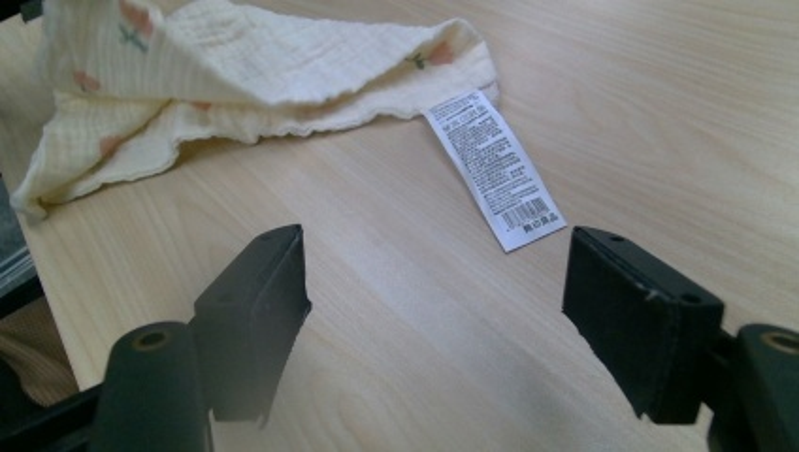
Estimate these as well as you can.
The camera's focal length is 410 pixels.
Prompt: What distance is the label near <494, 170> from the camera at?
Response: About 18.0 centimetres.

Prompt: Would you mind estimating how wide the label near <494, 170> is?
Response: About 2.8 centimetres, judging by the image.

